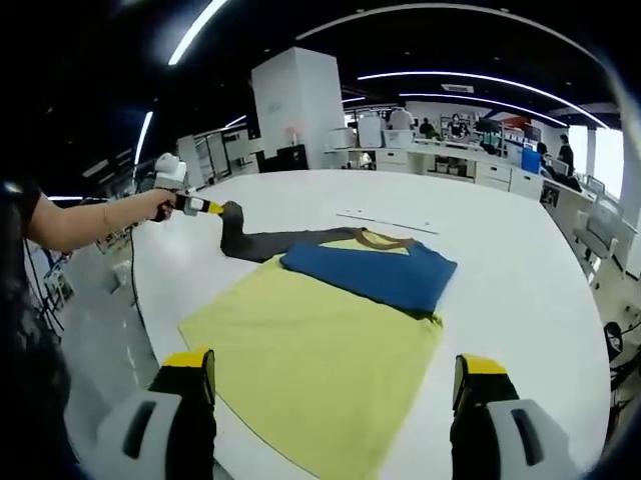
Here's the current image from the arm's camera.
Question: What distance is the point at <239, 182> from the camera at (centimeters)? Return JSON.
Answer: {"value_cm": 144.8}

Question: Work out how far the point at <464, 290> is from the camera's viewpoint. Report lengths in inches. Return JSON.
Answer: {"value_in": 11.6}

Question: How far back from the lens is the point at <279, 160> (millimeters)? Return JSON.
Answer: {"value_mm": 2654}

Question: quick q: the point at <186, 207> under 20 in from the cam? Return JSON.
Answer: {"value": true}

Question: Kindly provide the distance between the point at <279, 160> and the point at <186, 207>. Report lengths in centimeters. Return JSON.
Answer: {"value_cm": 266.4}

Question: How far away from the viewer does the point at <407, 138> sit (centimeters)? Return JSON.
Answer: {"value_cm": 204.2}

